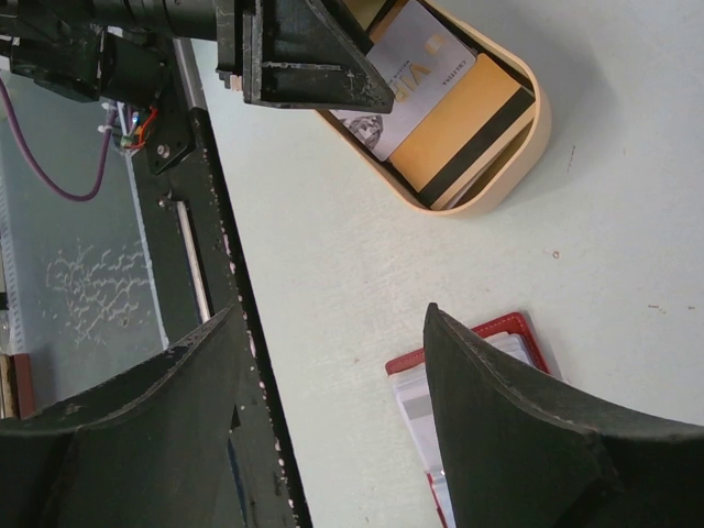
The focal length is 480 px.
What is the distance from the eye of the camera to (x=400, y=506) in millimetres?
338

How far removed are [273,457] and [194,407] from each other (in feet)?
1.11

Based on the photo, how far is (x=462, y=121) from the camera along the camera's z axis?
0.959 ft

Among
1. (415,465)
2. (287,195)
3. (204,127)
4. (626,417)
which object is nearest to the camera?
(626,417)

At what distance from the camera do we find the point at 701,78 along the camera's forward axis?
25.0cm

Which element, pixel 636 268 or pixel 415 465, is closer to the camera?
pixel 636 268

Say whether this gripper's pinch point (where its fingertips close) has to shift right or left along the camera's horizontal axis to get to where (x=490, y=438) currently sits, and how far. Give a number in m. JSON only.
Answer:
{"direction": "right", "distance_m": 0.031}

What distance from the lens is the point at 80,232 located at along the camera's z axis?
600 millimetres

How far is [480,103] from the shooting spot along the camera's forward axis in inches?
11.30

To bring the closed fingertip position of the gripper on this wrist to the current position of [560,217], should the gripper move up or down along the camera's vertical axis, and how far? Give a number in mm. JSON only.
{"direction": "up", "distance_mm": 45}

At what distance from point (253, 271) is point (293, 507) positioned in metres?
0.20

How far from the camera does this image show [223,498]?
0.43 metres

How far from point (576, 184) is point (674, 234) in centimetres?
5.7

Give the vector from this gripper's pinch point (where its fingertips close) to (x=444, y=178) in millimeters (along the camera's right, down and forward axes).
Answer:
(64, -70, 148)

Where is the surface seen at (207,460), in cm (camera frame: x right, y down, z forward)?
(-3.3, 4.4, 10.5)

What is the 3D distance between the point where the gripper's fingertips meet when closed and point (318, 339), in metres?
0.24

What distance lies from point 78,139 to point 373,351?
512 millimetres

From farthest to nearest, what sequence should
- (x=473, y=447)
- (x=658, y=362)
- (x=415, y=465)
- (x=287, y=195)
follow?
(x=287, y=195) > (x=415, y=465) > (x=658, y=362) > (x=473, y=447)

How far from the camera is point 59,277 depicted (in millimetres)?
627

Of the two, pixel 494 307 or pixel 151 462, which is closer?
pixel 151 462

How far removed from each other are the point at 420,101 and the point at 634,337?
188mm

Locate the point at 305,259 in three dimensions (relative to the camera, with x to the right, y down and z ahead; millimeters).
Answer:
(-39, -4, 395)

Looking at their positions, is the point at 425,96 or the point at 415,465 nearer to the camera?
the point at 425,96

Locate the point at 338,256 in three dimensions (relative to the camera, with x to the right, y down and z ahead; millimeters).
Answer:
(-11, -6, 376)

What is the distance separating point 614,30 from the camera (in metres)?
0.27

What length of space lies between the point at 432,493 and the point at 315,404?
0.11 metres

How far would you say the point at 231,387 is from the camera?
5.13 inches
